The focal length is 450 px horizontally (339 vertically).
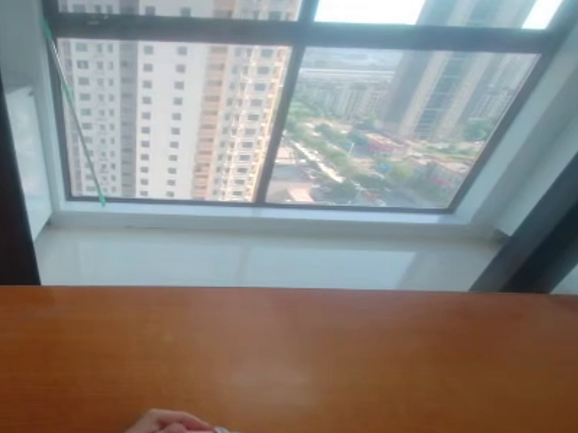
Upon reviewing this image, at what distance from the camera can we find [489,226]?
2.77m

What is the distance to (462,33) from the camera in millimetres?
2511

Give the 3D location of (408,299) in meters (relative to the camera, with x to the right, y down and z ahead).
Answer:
(0.173, 0.170, 0.740)

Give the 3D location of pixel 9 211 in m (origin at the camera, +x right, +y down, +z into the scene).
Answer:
(-0.434, -0.020, 0.635)

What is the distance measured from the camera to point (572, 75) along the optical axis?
229.6 centimetres

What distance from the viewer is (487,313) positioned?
730 mm

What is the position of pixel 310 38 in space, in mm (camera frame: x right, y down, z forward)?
(47, -927, 2131)

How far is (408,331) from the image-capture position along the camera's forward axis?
648 millimetres

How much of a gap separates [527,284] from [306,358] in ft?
2.06

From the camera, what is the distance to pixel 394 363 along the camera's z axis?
575 mm

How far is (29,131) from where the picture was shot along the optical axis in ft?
5.80

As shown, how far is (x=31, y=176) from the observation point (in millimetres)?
1835

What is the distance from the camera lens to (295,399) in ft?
1.56
